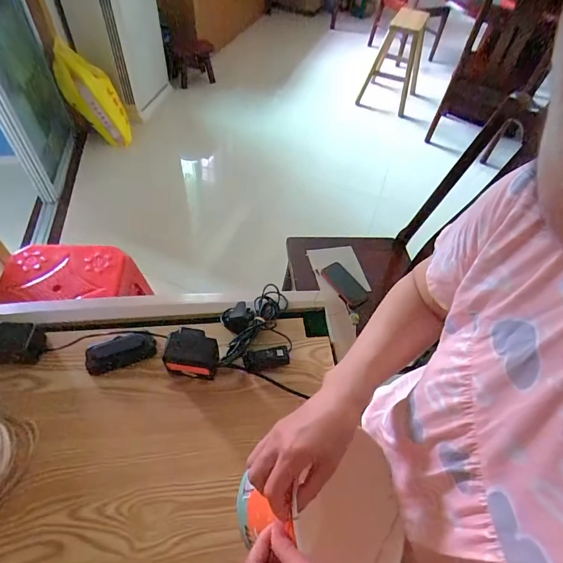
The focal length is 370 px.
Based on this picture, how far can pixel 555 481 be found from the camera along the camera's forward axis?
9.43 inches

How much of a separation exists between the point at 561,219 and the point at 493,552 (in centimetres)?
24.5

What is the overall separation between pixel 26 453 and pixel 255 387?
13.25 inches

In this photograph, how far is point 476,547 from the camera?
28.9 centimetres

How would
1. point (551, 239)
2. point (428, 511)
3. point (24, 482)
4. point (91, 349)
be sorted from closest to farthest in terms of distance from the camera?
point (551, 239), point (428, 511), point (24, 482), point (91, 349)

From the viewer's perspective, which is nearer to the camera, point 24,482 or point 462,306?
point 462,306

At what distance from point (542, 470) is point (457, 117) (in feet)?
9.05

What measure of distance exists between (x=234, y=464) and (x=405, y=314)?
331 millimetres

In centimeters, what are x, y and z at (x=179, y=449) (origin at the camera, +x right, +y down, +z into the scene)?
(-15.2, 24.9, 54.7)

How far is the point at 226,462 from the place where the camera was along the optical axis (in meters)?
0.54

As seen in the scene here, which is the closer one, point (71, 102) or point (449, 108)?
point (71, 102)

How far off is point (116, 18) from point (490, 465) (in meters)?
2.88

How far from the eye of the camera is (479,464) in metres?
0.29

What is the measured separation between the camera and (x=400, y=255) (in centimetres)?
123.9

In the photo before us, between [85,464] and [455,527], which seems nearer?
[455,527]

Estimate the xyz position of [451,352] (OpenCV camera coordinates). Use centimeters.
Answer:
(15.7, 6.6, 34.1)

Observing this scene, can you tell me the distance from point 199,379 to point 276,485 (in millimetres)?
301

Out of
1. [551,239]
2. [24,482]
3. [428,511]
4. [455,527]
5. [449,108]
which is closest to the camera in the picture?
[551,239]

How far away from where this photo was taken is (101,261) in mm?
966

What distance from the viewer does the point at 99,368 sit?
0.60 metres

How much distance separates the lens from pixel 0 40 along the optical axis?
1.70 metres

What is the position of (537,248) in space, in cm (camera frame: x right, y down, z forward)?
(18.0, -2.3, 25.9)

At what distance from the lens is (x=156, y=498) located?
0.50 m
